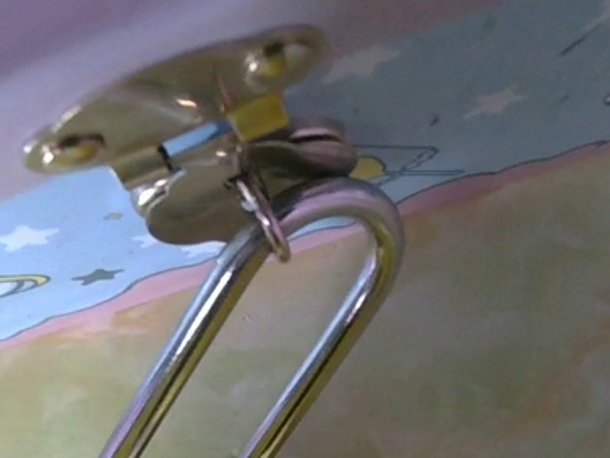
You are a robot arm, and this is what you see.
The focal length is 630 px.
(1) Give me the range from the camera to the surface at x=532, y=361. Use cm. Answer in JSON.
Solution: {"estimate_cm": 9.7}
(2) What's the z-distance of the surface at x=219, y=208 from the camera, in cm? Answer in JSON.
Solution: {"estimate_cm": 6.9}
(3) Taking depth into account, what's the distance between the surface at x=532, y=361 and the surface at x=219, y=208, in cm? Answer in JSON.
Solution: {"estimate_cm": 5.6}
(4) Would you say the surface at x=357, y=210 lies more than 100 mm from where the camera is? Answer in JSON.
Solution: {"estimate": false}
